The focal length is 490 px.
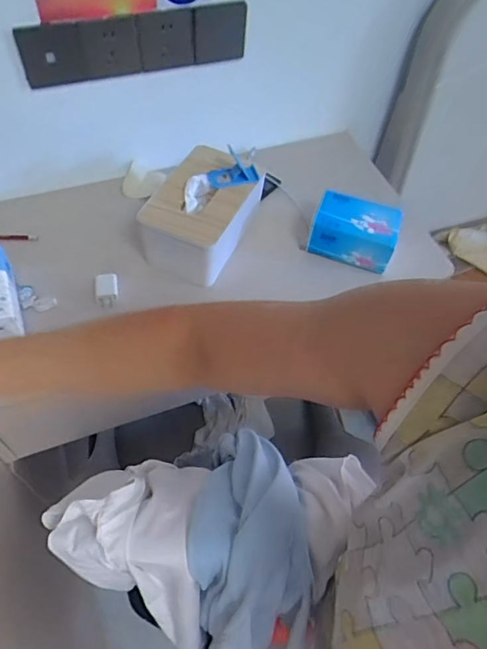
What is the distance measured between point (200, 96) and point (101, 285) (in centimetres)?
40.5

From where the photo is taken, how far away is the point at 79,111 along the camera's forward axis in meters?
0.809

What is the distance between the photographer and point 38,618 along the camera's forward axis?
1068mm

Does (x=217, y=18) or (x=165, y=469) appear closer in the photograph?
(x=165, y=469)

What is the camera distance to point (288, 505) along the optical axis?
0.487 m

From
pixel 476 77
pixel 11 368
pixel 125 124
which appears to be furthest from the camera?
pixel 476 77

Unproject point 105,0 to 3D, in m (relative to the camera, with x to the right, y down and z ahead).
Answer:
(-0.188, -0.443, 0.666)

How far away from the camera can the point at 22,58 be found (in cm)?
70.0

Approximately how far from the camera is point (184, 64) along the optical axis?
2.554 feet

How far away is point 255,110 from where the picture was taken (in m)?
1.074

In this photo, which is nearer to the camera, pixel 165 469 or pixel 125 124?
pixel 165 469

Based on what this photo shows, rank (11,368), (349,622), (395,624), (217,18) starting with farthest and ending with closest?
1. (217,18)
2. (11,368)
3. (349,622)
4. (395,624)

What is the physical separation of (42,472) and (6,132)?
73.6 centimetres

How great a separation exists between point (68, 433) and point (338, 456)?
1.428 feet

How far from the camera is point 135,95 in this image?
813 millimetres

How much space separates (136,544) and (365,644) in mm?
266

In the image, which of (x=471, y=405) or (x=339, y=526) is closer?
(x=471, y=405)

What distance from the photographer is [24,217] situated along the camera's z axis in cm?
81.9

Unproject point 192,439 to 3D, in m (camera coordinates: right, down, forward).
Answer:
(-0.100, 0.226, 0.957)

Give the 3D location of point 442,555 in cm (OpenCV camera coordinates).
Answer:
(10.0, 11.5, 24.4)

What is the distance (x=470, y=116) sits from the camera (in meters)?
1.069

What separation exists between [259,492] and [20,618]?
888 mm

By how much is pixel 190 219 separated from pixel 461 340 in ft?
1.817
